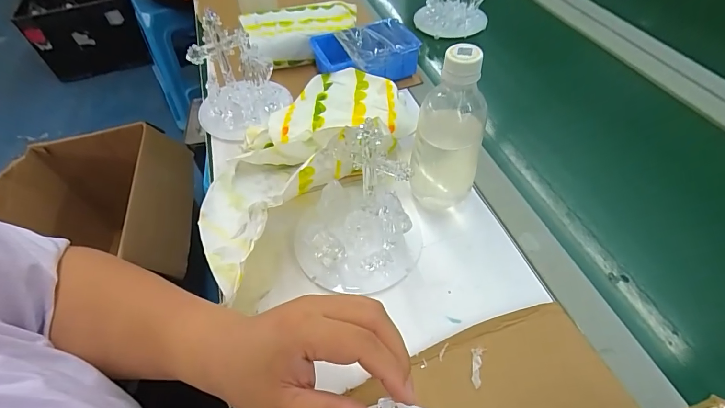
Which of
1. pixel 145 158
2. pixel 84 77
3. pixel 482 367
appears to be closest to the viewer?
pixel 482 367

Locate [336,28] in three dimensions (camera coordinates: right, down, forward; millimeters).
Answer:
(-39, -270, 587)

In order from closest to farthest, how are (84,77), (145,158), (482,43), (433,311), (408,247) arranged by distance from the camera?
(433,311) < (408,247) < (482,43) < (145,158) < (84,77)

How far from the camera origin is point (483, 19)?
0.69 m

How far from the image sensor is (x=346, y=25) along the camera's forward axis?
23.37 inches

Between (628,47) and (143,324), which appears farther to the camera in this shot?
(628,47)

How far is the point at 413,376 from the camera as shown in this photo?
315 millimetres

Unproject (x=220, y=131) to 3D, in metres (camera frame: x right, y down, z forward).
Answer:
(-0.192, -0.097, 0.514)

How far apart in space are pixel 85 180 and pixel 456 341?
48.30 inches

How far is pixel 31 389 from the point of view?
190 millimetres

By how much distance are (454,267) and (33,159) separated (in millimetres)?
1276

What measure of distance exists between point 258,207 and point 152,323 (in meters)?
0.14

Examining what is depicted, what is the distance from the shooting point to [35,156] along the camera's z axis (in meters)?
1.10

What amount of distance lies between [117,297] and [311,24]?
476 millimetres

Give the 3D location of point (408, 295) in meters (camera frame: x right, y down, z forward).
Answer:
(0.044, 0.087, 0.361)

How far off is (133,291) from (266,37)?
16.85 inches

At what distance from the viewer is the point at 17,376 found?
189 mm

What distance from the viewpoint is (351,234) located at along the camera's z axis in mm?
383

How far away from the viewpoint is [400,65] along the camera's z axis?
21.77 inches

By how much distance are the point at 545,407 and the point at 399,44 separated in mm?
473

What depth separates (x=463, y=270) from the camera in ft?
1.23

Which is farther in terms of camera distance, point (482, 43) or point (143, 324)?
point (482, 43)

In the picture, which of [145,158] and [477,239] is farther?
[145,158]
